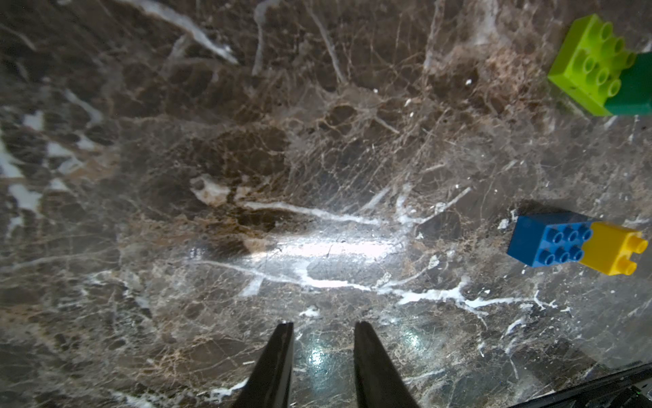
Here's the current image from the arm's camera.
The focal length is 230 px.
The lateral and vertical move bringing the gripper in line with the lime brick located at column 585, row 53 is 6.2 inches to the right and 4.0 inches up.
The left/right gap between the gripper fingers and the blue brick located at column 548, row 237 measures 6.3 inches to the right.
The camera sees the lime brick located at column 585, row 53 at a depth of 5.3 inches.
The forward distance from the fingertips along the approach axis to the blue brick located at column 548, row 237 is 2.8 inches.
